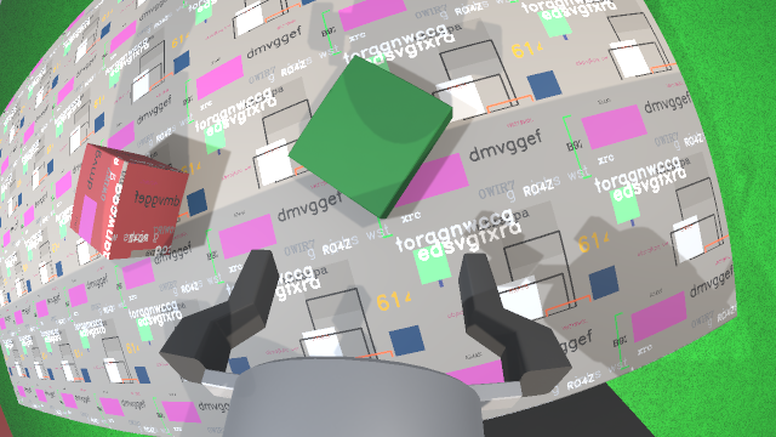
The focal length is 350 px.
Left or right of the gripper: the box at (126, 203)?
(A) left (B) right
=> (A)
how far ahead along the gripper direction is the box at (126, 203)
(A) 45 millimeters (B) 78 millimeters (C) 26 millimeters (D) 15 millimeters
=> (B)
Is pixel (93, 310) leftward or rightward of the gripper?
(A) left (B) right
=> (A)
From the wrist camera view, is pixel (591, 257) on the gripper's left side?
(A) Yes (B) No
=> (B)
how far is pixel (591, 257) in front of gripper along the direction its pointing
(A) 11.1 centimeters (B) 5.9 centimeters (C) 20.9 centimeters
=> (B)
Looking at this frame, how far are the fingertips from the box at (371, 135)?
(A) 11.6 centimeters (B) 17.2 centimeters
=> (A)
